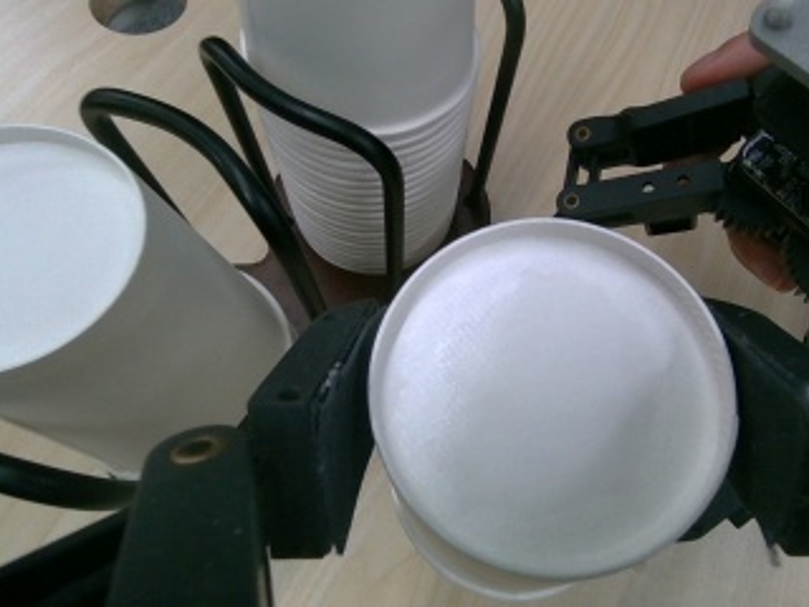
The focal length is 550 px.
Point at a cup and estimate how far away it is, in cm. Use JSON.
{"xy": [120, 340], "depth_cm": 10.7}
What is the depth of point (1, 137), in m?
0.111
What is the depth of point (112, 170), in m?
0.110
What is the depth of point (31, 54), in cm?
28.3
